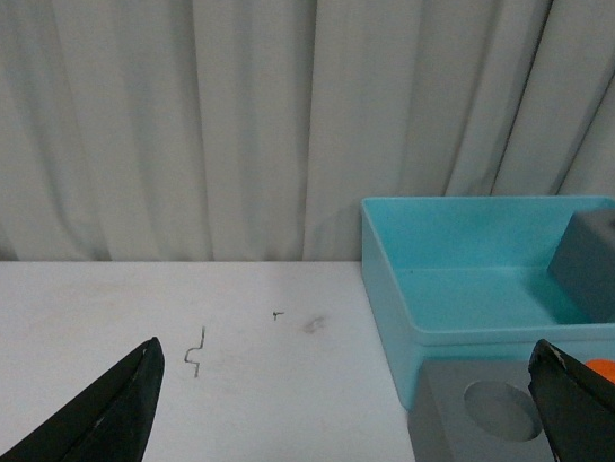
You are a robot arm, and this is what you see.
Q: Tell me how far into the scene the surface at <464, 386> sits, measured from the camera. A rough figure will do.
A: 0.32 meters
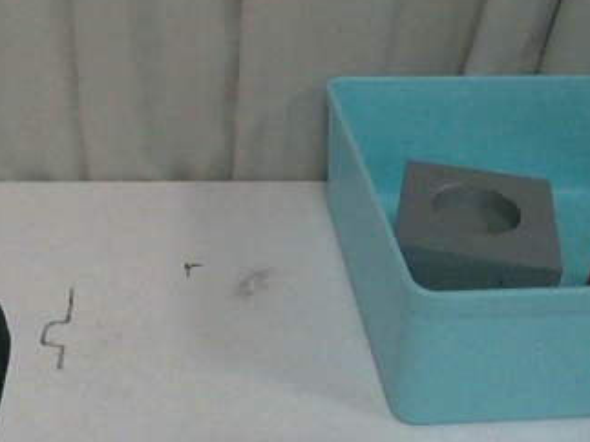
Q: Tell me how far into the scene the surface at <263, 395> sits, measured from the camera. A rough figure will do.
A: 0.42 meters
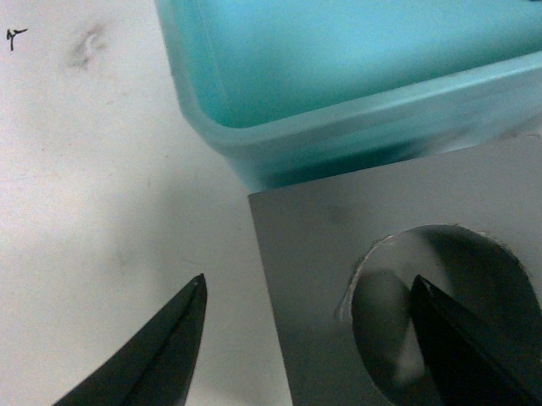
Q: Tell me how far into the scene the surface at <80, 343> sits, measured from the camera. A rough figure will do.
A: 0.16 meters
